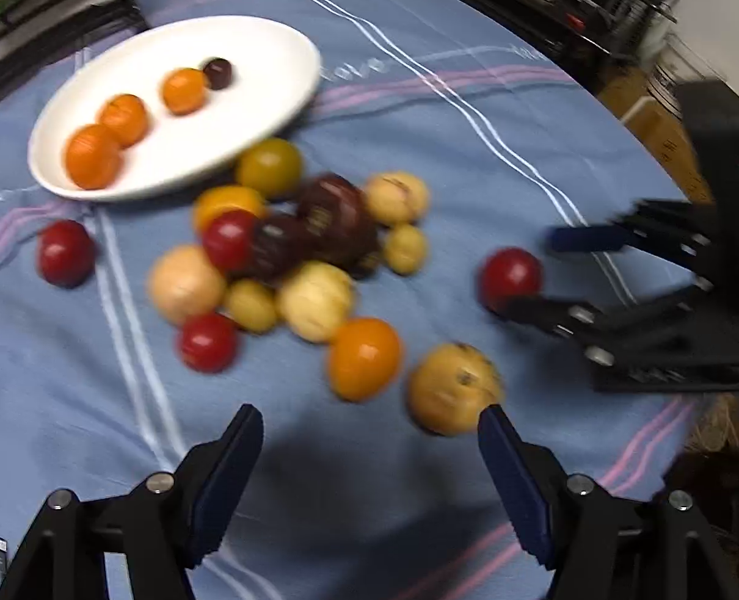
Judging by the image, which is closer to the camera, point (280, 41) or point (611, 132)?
point (280, 41)

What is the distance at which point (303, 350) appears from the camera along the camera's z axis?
0.624 feet

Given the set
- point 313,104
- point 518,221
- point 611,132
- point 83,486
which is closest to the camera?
point 83,486

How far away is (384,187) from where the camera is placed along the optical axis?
21.1 cm

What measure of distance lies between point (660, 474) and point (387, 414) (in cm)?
19.2

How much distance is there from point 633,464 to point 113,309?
32.9cm

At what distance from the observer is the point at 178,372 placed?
6.92 inches

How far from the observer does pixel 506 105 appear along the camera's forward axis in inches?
12.13

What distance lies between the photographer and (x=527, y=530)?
7.0 cm

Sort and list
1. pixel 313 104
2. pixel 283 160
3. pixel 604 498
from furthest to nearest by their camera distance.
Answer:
pixel 313 104 > pixel 283 160 > pixel 604 498

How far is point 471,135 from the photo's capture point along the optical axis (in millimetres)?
281

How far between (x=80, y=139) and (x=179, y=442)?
0.203 meters

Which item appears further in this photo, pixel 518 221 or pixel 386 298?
pixel 518 221

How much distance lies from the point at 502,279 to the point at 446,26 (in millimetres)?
367

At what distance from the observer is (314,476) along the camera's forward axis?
16.2 cm

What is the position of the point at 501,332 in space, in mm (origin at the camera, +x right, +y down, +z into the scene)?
(77, 19, 209)

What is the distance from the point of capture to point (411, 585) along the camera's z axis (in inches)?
5.49

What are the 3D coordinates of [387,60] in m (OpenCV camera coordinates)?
(0.018, -0.234, 0.313)

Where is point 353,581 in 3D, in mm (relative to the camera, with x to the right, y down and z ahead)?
(-7, 130, 138)

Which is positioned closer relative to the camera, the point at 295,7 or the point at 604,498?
the point at 604,498

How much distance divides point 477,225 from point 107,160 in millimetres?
255

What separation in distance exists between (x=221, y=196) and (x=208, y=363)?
3.59 inches

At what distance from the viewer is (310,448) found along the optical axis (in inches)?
6.63
